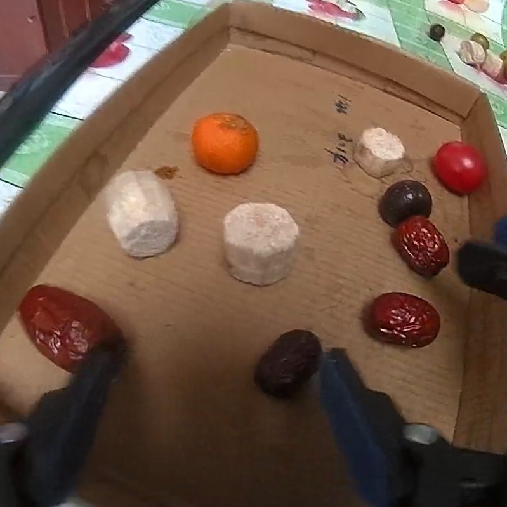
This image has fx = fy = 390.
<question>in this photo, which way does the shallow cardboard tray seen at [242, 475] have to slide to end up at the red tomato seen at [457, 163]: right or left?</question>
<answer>right</answer>
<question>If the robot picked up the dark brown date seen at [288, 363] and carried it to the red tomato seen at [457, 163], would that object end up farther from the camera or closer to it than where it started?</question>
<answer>farther</answer>
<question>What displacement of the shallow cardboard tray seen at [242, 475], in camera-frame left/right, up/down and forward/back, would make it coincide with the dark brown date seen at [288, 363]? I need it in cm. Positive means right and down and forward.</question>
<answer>[+1.6, -4.0, +0.9]</answer>
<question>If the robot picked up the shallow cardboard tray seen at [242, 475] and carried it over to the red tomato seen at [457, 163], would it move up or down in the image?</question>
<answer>up</answer>
